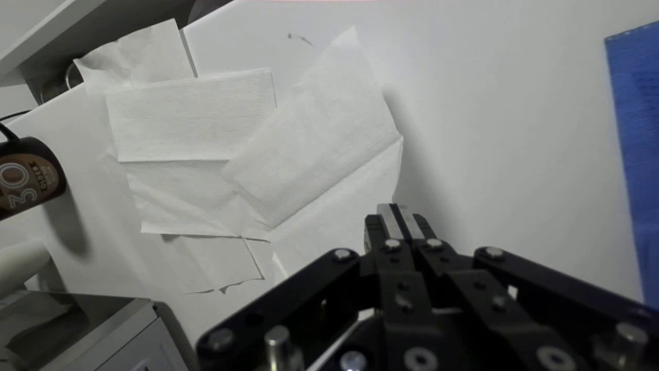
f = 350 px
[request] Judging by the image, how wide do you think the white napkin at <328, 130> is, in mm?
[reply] 76 millimetres.
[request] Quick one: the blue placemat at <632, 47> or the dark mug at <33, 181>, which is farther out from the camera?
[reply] The dark mug.
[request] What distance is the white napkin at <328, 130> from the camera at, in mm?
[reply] 264 millimetres.
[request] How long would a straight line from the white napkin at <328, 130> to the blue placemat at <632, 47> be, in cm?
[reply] 17.8 centimetres.
